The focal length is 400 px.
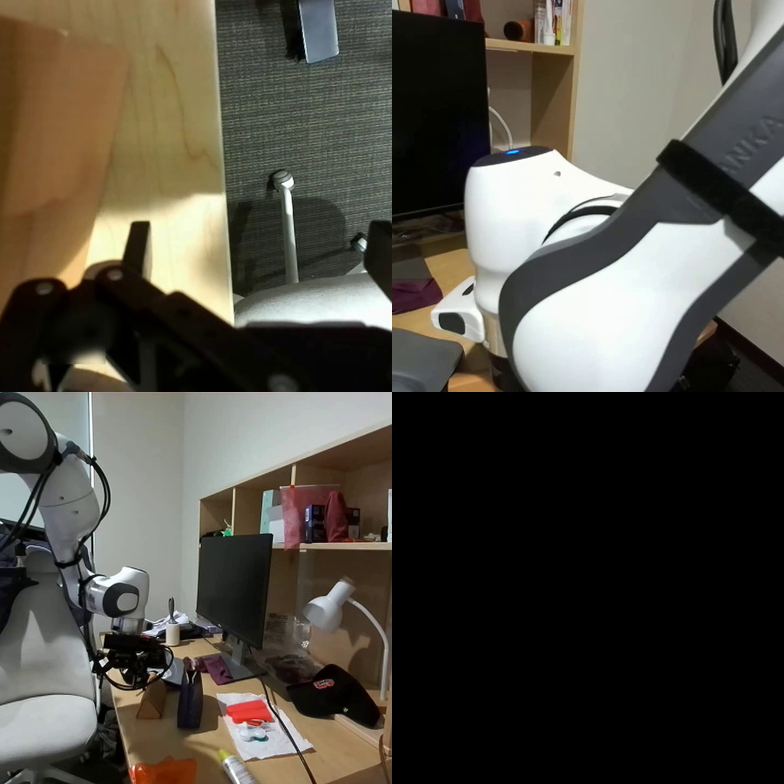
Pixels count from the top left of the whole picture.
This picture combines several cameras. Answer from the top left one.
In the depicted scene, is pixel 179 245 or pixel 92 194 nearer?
pixel 92 194

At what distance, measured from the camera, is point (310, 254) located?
1207 millimetres

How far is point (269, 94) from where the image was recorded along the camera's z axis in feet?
3.31

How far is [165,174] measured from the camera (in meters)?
0.21

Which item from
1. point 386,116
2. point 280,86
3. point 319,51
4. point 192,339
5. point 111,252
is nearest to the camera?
point 192,339

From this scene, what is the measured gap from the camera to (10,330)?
0.296 ft

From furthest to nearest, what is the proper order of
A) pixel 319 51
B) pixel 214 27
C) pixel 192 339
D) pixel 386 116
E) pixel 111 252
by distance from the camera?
pixel 386 116, pixel 319 51, pixel 111 252, pixel 214 27, pixel 192 339

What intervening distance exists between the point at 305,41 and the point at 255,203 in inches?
17.06

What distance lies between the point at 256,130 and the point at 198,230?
84.8cm

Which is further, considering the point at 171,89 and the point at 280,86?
the point at 280,86

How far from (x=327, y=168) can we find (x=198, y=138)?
97.8cm

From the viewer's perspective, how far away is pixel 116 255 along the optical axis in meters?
0.22

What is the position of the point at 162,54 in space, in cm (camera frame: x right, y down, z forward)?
(-1.6, -6.7, 18.9)

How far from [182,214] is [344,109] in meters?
0.96

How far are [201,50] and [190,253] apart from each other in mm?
111

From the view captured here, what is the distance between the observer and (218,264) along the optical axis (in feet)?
0.78

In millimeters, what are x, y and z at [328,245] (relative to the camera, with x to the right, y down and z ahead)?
(396, 150, 1208)

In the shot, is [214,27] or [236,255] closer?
[214,27]

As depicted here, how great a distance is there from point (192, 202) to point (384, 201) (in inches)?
44.17

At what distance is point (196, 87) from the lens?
0.650 feet

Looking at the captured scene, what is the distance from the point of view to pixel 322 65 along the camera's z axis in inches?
39.74

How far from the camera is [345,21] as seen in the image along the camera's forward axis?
38.61 inches

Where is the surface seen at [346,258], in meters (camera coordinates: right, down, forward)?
(0.462, 0.193, 1.238)
